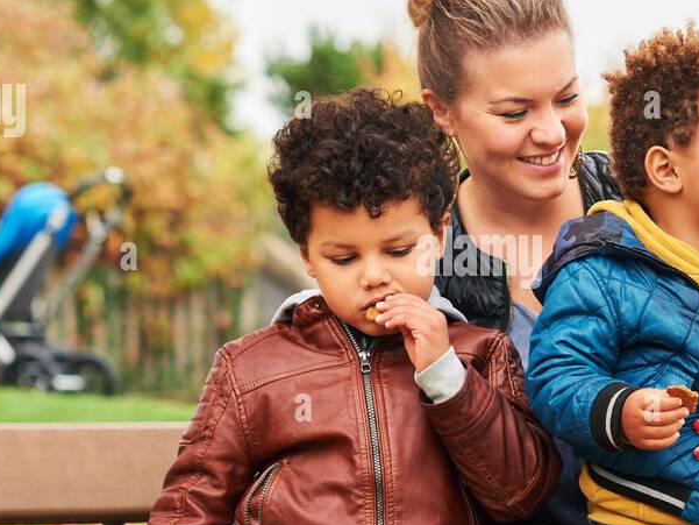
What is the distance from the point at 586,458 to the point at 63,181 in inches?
562

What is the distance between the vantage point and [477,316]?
2.90 m

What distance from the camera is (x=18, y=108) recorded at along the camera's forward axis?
50.4 ft

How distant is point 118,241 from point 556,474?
15.5 metres

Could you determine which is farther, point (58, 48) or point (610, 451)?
point (58, 48)

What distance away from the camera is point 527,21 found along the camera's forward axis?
9.57 feet

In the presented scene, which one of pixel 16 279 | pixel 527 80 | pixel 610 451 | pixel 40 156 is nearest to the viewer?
pixel 610 451

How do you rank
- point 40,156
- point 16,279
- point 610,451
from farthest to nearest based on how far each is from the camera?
point 40,156 > point 16,279 > point 610,451

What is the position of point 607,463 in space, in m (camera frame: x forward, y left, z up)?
(2.51, -0.39, -0.31)

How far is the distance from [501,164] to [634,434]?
74 centimetres

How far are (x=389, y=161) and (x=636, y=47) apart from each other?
0.47m

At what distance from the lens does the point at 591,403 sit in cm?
241

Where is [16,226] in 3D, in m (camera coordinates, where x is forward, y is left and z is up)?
(12.70, 2.48, 0.27)

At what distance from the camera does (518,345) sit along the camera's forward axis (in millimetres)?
2893

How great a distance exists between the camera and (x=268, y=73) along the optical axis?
38121 mm

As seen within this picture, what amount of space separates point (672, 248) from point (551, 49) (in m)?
0.49

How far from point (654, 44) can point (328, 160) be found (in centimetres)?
56

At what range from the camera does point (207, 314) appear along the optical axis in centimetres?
1875

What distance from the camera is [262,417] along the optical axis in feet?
8.59

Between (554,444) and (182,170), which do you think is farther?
(182,170)

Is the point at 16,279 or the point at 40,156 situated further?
the point at 40,156

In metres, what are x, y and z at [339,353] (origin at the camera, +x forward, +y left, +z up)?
(2.66, 0.02, -0.14)

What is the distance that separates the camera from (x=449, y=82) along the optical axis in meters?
2.99
